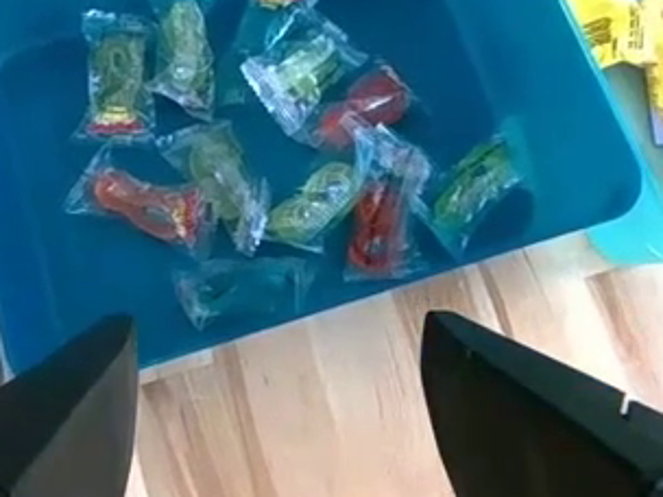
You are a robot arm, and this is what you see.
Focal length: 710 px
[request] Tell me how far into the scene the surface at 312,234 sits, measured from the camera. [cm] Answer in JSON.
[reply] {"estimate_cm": 31.8}
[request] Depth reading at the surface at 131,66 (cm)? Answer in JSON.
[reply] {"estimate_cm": 32.9}
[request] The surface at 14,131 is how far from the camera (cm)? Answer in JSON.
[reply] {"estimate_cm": 32.0}
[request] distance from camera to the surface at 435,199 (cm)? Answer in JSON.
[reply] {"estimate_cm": 33.6}
